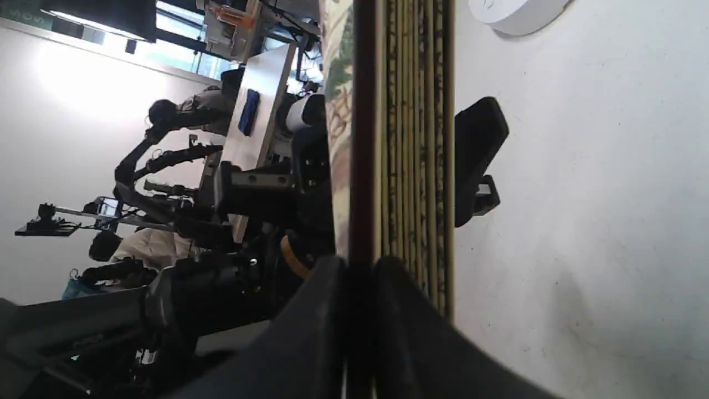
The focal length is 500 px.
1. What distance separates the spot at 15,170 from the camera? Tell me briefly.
Looks like 3.60 m.
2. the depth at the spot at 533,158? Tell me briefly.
That's 0.38 m.
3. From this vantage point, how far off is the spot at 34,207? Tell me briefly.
3.54 m.
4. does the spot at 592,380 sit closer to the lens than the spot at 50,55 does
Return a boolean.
True
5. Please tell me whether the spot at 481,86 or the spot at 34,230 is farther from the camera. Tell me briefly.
Probably the spot at 34,230.
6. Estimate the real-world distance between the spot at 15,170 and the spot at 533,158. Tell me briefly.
4.13 m
